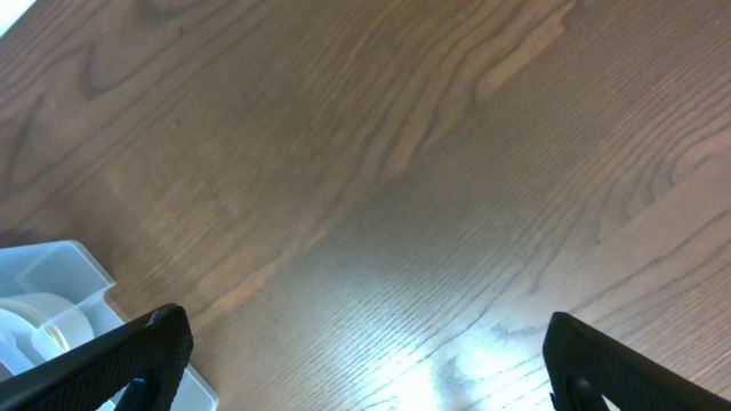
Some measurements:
[request] Range to the spot at (x=491, y=282)?
[reply] 36.6 centimeters
[request] Tell me the distance between the spot at (x=491, y=282) and the spot at (x=177, y=352).
[reply] 32.9 centimeters
[request] what is the distance from camera to the spot at (x=688, y=129) minus the distance to the spot at (x=177, y=352)
[reply] 25.3 centimeters
